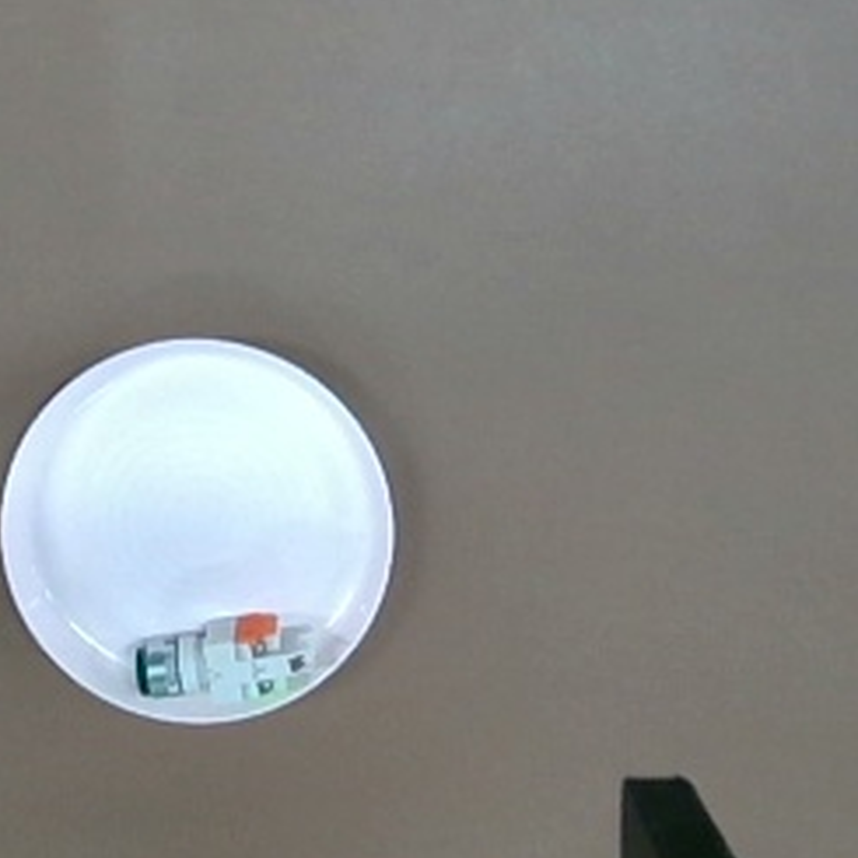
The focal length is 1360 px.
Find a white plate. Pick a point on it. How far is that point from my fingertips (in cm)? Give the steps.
Where the fingertips would meet: at (223, 807), depth ≈ 16.4 cm
White plate: at (201, 485), depth ≈ 64.1 cm
Forward = object depth − fingertip depth = 64.1 − 16.4 = 47.7 cm
Right of the fingertips ≈ -4.2 cm
Down from the fingertips ≈ 2.1 cm
Straight-line distance = √(forward² + right² + down²) = √(47.7² + (-4.2)² + 2.1²) = 47.9 cm
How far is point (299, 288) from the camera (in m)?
0.638
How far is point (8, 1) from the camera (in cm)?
62.8
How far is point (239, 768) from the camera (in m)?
0.663
